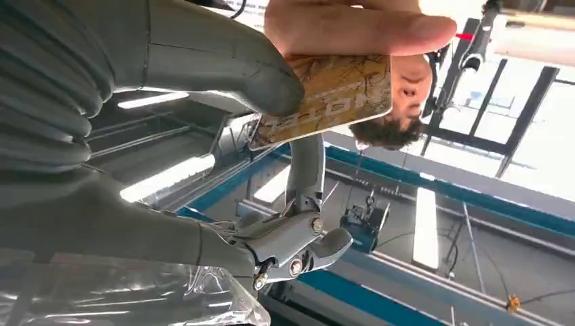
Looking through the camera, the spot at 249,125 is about 302.8 centimeters away.
